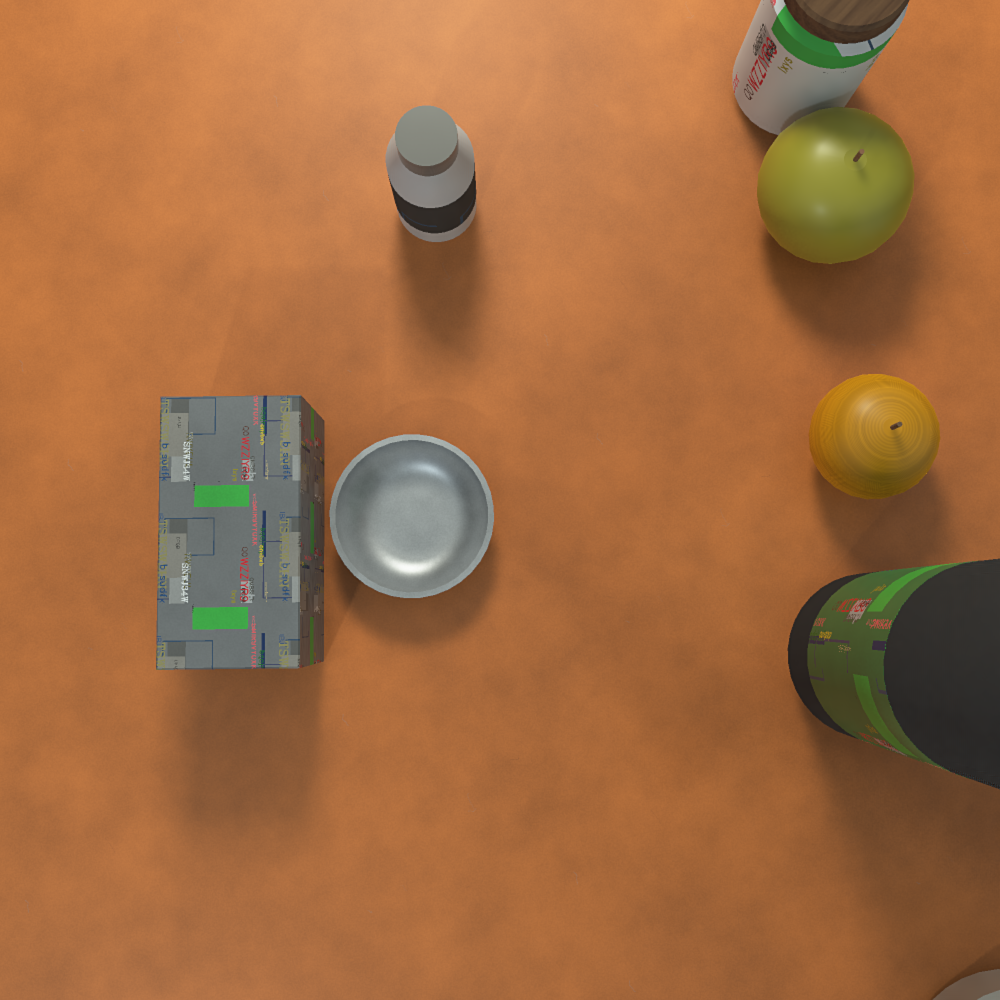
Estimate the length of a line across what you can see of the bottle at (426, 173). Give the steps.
True size ≈ 4.3 cm
Edge pixels: (388, 176), (474, 170)
Size in the image = √((474 − 388)² + (176 − 170)²) = 86 px
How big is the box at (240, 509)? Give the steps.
True size ≈ 12.9 cm
Edge pixels: (239, 668), (241, 396)
Size in the image = √((241 − 239)² + (668 − 396)²) = 272 px
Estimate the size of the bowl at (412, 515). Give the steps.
True size ≈ 8.5 cm
Edge pixels: (412, 434), (412, 597)
Size in the image = 597 − 434 = 163 px
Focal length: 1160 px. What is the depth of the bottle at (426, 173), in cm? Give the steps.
Depth = focal length × true size ÷ size in the image = 1160 × 4.3 ÷ 86 = 58.0 cm
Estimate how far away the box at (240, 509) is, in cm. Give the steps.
Depth = focal length × true size ÷ size in the image = 1160 × 12.9 ÷ 272 = 55.0 cm
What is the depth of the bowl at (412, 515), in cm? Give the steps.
Depth = focal length × true size ÷ size in the image = 1160 × 8.5 ÷ 163 = 60.5 cm
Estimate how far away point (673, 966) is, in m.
0.601
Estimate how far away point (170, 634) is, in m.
0.542
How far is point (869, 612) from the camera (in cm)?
50.0
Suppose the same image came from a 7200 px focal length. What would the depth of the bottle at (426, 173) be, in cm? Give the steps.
Depth = focal length × true size ÷ size in the image = 7200 × 4.3 ÷ 86 = 360.0 cm
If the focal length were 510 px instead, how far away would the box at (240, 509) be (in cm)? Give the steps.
Depth = focal length × true size ÷ size in the image = 510 × 12.9 ÷ 272 = 24.2 cm
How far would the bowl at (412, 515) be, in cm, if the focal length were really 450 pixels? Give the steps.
Depth = focal length × true size ÷ size in the image = 450 × 8.5 ÷ 163 = 23.5 cm
